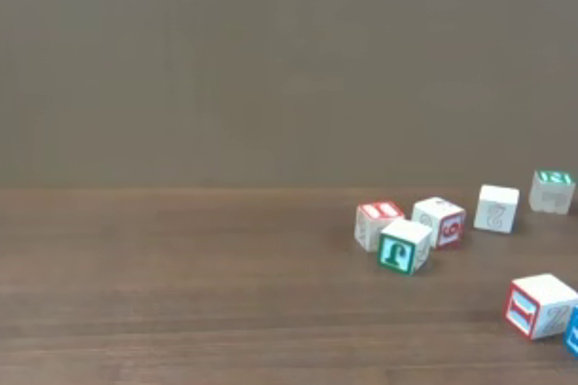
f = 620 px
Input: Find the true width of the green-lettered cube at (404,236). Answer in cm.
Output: 3.8 centimeters
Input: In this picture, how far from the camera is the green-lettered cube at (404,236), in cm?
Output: 46.0 centimeters
